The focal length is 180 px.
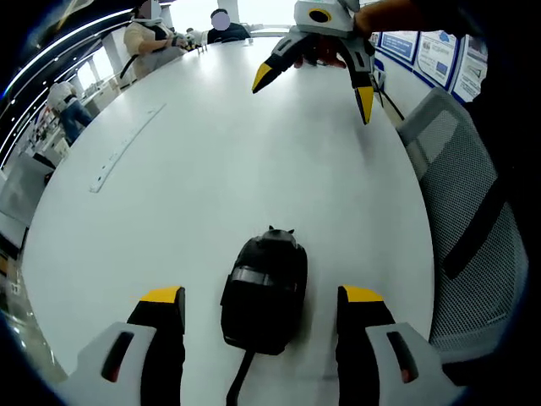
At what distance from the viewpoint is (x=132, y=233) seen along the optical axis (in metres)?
0.20

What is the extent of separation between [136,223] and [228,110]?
0.28m

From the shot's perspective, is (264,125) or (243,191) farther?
(264,125)

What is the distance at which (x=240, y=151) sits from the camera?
26.0cm

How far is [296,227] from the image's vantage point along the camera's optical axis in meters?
0.20

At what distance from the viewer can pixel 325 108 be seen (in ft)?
1.05

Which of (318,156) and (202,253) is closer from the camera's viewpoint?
(202,253)

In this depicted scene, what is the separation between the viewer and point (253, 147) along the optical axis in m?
0.26

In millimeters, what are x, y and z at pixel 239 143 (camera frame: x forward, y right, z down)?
(270, -42, -100)

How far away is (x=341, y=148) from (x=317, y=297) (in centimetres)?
22.0

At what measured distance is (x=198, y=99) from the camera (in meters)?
0.37

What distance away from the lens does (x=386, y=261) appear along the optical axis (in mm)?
169

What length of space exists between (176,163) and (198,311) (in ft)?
0.72

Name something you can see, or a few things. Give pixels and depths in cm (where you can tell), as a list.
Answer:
- grey mesh chair (478, 221)
- tape measure (265, 289): 8.3 cm

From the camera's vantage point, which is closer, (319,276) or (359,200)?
(319,276)

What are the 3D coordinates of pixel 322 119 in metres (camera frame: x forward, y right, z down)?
(0.298, 0.106, -0.164)

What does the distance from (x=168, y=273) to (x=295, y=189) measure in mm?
185

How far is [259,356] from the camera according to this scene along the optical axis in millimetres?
127
